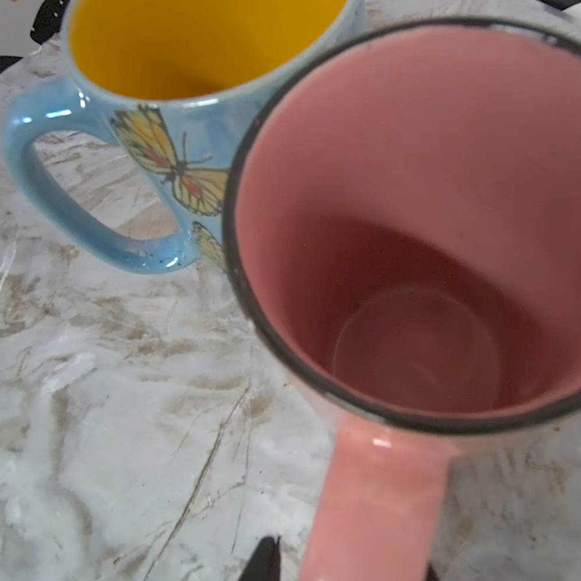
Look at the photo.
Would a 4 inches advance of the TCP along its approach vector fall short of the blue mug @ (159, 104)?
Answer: Nope.
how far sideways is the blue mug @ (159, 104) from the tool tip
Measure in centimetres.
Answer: Left by 4.1 centimetres.
